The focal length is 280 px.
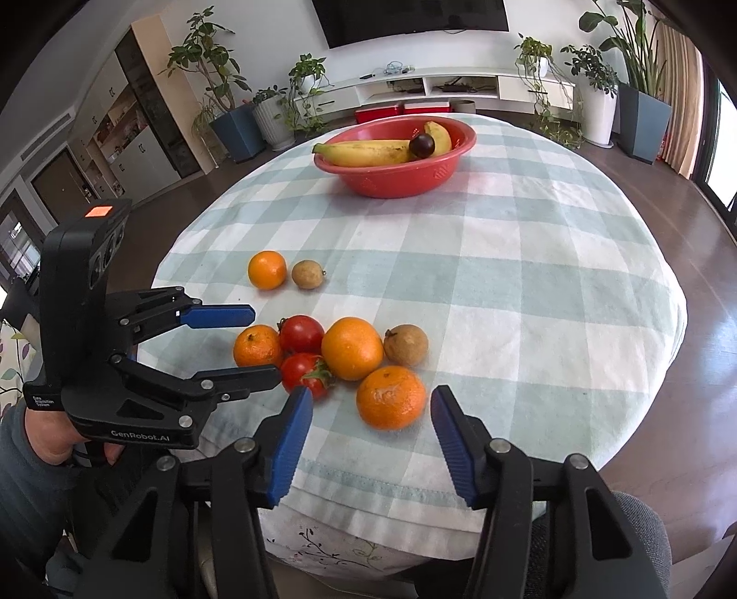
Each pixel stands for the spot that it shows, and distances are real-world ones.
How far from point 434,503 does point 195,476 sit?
11.2 cm

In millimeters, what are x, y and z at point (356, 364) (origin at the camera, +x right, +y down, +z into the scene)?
(-8, 26, 163)

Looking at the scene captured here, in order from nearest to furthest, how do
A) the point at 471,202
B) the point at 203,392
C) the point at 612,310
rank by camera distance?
the point at 203,392 → the point at 612,310 → the point at 471,202

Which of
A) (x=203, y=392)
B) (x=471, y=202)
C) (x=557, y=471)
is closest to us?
(x=557, y=471)

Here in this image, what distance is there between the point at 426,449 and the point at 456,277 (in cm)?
13.1

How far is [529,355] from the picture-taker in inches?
6.37

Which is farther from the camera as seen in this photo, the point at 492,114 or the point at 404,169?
the point at 492,114

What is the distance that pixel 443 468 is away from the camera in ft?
0.44

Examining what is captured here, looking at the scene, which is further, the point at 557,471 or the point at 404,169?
the point at 404,169

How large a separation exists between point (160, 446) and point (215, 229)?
1.189ft

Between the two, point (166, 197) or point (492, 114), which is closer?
point (492, 114)

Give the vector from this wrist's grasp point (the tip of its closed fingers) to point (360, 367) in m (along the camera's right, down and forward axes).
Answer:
(-0.006, -0.009, 0.034)

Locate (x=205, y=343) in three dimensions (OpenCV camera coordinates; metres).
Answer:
(-0.156, 0.022, 0.236)

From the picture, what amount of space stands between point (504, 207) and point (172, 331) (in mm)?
382

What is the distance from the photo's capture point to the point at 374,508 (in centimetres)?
12.5

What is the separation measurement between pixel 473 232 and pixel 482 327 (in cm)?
10.2

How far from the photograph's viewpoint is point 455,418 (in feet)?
0.29

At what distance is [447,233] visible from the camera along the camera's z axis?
0.24m

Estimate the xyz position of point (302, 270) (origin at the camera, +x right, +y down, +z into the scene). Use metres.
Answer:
(-0.055, -0.041, 0.228)

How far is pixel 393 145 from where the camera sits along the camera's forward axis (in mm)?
269

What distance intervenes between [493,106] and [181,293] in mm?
2400

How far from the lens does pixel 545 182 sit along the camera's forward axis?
10.38 inches

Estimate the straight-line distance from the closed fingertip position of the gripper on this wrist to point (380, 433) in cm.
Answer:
4.2

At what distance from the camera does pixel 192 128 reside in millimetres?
2018

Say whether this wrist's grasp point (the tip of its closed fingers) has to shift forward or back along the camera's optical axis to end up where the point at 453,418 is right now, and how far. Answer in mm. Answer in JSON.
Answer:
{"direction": "back", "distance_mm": 39}

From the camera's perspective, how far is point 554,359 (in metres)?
0.15

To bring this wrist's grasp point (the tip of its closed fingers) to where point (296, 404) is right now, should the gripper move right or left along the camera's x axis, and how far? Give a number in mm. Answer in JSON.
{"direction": "left", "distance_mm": 28}
